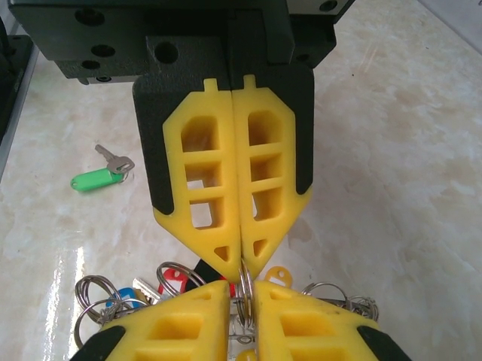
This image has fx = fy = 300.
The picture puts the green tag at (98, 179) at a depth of 11.4 inches.
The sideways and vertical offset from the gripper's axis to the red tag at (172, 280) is 2.3 inches left and 4.2 inches down.
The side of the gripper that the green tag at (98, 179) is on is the left.
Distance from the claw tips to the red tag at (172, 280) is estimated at 6.6 inches.
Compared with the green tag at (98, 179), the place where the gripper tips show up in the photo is lower.
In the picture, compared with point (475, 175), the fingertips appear lower.
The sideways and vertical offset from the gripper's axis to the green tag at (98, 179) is 5.5 inches left and 2.0 inches down.
